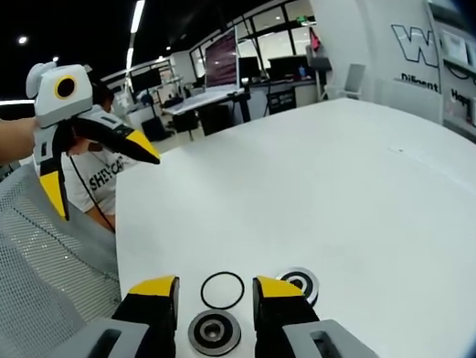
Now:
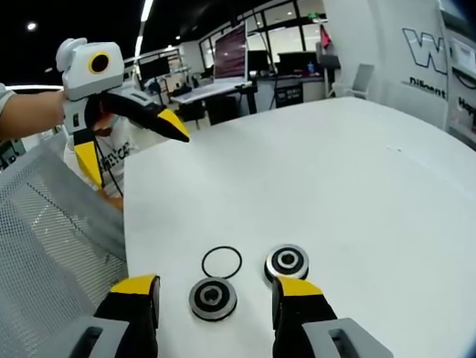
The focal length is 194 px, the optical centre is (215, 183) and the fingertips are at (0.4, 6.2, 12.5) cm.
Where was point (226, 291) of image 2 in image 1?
[228, 325]
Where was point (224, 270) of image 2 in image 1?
[225, 300]
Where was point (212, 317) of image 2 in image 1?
[215, 353]
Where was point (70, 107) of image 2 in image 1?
[40, 135]
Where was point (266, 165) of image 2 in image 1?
[263, 176]
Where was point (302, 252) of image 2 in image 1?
[311, 275]
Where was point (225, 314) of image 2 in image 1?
[229, 349]
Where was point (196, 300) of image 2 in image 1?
[196, 336]
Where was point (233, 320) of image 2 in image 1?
[238, 355]
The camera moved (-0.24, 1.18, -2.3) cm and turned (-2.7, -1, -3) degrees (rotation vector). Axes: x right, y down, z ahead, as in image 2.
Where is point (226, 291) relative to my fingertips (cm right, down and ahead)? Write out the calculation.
In image 1: (228, 325)
Lens distortion: too large to triangulate
Depth: about 15.0 cm
Right of the camera: about 0.9 cm
Down from the camera: about 9.4 cm
From the fingertips = (right, down, depth) - fingertips = (0.9, 9.4, 15.0) - (0.4, 6.2, 12.5) = (0.5, 3.2, 2.5) cm
Is that point where the fingertips would close? no
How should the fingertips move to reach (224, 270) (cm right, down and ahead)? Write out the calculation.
In image 1: (225, 300)
Lens distortion: too large to triangulate
Depth: about 18.9 cm
Right of the camera: about 0.9 cm
Down from the camera: about 9.1 cm
From the fingertips = (right, down, depth) - fingertips = (0.9, 9.1, 18.9) - (0.4, 6.2, 12.5) = (0.5, 2.9, 6.4) cm
Is that point where the fingertips would close? no
